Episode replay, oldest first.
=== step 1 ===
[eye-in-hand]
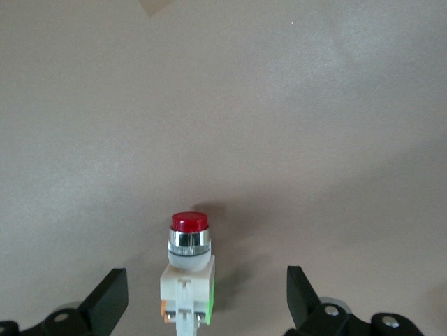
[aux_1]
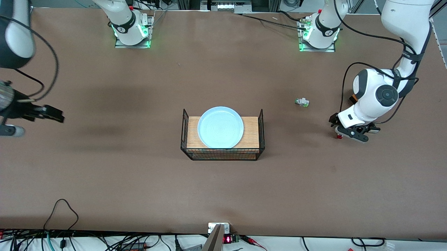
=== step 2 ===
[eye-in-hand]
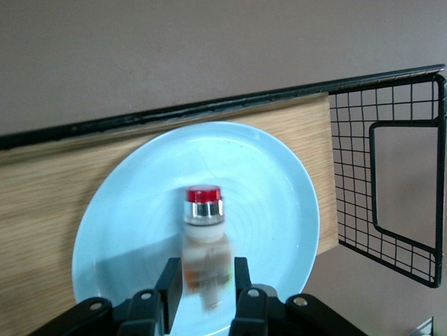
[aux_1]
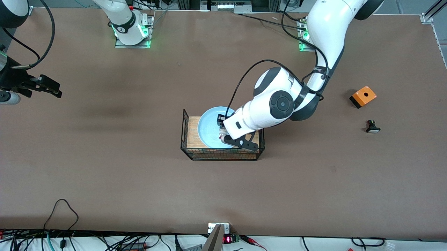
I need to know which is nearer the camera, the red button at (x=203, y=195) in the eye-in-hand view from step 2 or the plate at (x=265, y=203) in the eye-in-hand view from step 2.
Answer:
The red button.
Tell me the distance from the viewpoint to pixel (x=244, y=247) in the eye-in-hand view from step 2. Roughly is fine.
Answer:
222 mm.
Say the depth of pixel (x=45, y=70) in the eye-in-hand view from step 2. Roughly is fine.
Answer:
217 mm.
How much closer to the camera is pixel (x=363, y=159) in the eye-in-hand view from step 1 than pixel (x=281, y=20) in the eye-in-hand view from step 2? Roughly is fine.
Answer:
127 mm.
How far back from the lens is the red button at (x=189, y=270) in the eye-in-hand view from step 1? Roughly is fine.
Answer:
168 mm.
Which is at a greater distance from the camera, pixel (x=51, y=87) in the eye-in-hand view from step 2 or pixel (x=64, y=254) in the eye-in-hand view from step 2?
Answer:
Pixel (x=51, y=87) in the eye-in-hand view from step 2.
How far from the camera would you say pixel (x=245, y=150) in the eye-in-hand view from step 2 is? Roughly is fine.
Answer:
207 mm.
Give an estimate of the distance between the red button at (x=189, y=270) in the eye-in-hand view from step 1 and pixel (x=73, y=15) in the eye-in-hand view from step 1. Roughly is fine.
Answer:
183 mm.
